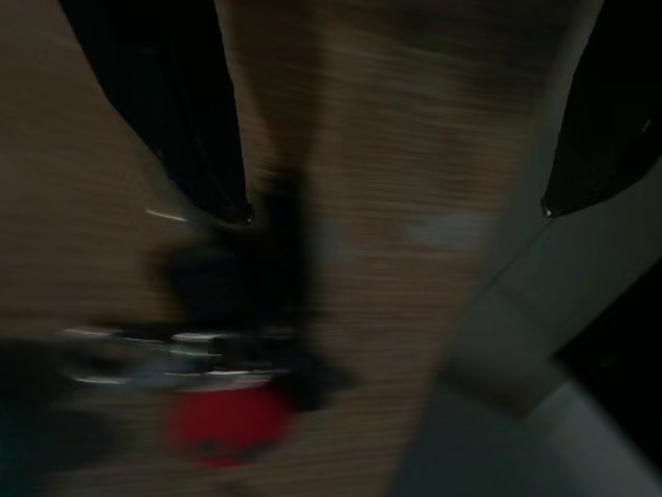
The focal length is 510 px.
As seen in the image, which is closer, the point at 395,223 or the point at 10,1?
the point at 10,1

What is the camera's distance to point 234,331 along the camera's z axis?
158 mm

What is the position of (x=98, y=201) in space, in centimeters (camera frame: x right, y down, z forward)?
(-5.9, -1.2, 13.1)

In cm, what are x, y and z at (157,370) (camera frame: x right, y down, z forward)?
(-5.6, 3.9, 16.2)

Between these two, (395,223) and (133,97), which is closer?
(133,97)

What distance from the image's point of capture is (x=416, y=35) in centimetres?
12.5

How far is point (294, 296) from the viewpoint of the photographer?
0.16 meters

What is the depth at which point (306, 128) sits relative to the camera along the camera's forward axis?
5.20 inches

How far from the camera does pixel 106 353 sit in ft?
0.51

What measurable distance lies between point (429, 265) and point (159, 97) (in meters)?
0.11

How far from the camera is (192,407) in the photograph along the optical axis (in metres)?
0.17

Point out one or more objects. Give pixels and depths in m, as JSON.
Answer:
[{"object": "keys", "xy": [223, 418], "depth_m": 0.170}]

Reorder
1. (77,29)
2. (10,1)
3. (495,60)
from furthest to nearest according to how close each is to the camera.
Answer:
(495,60), (10,1), (77,29)

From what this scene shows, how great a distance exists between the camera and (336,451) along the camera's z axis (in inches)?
8.50

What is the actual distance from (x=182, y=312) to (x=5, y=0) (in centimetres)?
8.6

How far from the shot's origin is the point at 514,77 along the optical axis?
13.7cm

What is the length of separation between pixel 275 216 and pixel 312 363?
0.203ft

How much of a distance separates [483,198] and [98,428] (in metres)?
0.15
